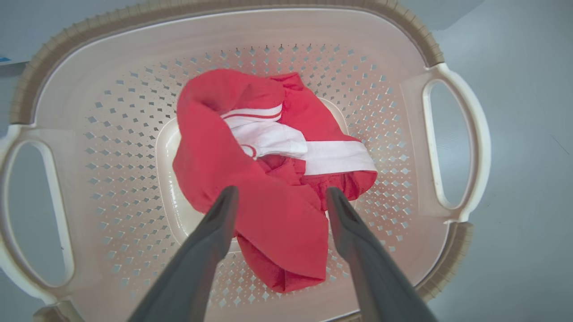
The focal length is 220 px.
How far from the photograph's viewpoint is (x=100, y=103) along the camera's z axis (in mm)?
170

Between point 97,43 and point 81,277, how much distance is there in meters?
0.160

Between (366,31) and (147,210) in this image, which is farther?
(147,210)

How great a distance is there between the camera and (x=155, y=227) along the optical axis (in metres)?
0.235

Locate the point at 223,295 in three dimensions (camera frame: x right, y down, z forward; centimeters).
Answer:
(-5.2, 10.0, 17.5)

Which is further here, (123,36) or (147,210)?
(147,210)

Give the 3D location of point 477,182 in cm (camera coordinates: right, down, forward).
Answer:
(12.3, 0.7, 13.7)

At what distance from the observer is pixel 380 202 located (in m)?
0.233

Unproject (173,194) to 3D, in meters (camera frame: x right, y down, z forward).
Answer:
(-0.134, 0.027, 0.256)

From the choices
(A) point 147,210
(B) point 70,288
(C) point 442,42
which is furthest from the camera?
(C) point 442,42

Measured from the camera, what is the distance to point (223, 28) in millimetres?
156

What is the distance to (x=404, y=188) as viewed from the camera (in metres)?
0.201

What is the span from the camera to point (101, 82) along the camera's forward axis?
0.159 meters

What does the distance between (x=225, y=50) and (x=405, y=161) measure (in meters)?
0.181

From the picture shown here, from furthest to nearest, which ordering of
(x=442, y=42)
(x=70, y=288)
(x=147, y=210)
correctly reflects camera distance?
(x=442, y=42) → (x=147, y=210) → (x=70, y=288)

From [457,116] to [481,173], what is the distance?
289 millimetres

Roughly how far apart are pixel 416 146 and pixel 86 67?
253 millimetres

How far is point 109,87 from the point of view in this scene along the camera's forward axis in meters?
0.168

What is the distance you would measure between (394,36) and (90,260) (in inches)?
10.90

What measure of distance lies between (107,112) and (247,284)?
188 mm

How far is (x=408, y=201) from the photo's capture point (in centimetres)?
19.7

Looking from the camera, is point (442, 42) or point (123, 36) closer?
point (123, 36)

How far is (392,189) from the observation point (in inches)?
8.50
